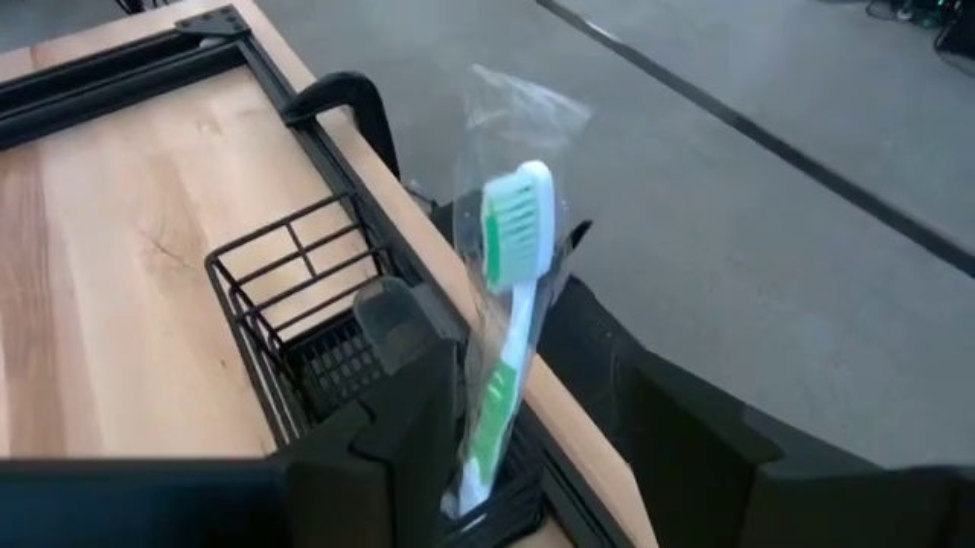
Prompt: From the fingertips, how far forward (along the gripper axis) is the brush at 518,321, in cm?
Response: Moving straight along its axis, the tool tip reaches the level of the brush at 518,321 after 2.8 cm.

